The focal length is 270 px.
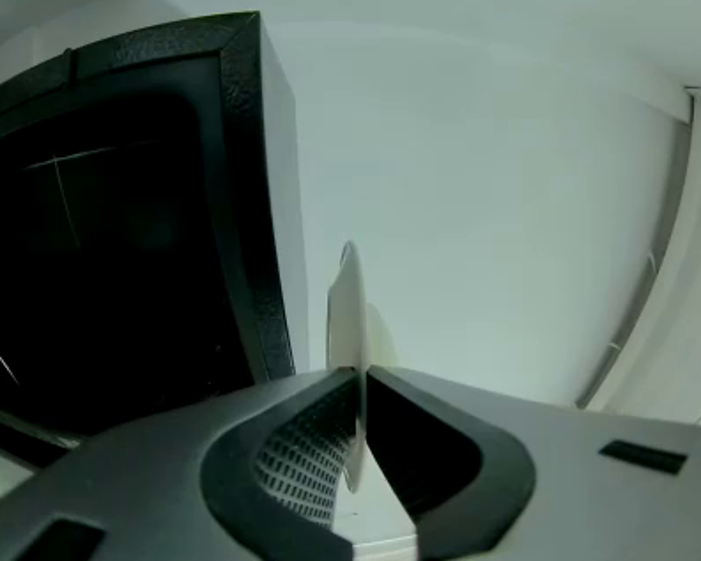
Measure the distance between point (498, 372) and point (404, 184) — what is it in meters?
1.004

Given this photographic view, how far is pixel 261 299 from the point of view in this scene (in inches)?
6.17

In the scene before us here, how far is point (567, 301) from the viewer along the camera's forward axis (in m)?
1.008

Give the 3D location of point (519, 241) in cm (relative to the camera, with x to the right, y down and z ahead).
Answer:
(56.3, -11.5, 79.5)

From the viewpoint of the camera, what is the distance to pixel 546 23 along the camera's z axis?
0.405 meters

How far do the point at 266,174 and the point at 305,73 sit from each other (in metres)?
0.503

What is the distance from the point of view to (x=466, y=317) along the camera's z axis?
92.4 cm

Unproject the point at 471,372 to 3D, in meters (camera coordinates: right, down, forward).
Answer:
(0.517, 0.410, 1.096)

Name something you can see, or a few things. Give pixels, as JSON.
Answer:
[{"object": "plate", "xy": [347, 303]}, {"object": "fridge", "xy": [105, 257]}]

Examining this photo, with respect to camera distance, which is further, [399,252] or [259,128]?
[399,252]

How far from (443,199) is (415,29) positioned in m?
0.426

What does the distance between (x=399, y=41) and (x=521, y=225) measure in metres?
0.658

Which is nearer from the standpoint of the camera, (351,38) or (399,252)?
(351,38)

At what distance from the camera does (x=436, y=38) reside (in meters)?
0.429

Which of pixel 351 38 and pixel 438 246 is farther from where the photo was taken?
pixel 438 246

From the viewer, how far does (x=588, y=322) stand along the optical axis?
3.749 feet

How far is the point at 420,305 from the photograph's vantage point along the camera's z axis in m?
0.856

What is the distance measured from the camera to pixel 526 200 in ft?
2.355
